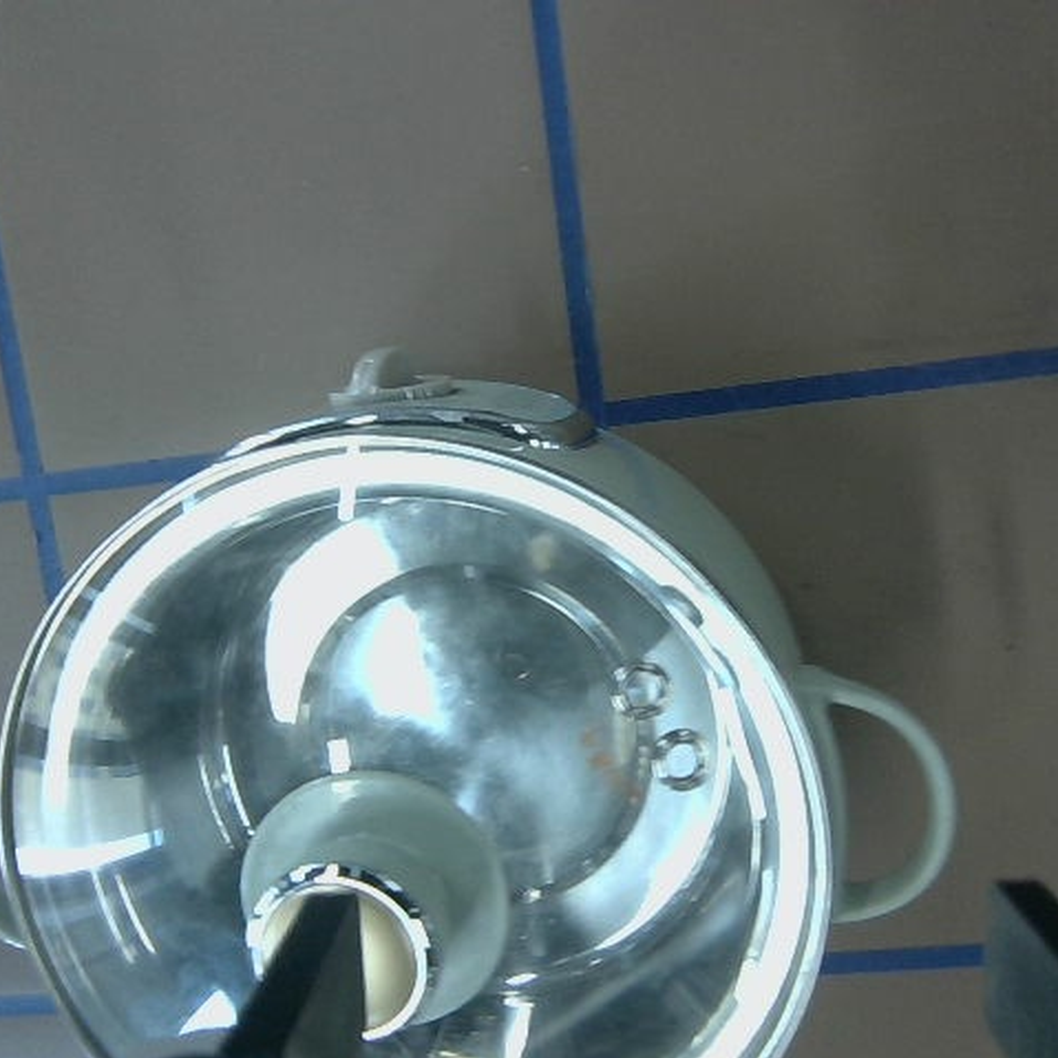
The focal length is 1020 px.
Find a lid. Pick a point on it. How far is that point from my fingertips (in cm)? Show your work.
Where the fingertips would meet: pixel (667, 907), depth ~ 16.0 cm
Lid: pixel (411, 639), depth ~ 33.3 cm
Forward = object depth - fingertip depth = 33.3 - 16.0 = 17.3 cm
Right of the fingertips ~ -7.2 cm
Down from the fingertips ~ -2.2 cm
Straight-line distance = sqrt(forward**2 + right**2 + down**2) = sqrt(17.3**2 + (-7.2)**2 + (-2.2)**2) = 18.9 cm
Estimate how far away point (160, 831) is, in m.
0.340
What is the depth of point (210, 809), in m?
0.347
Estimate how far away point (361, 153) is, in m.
0.405
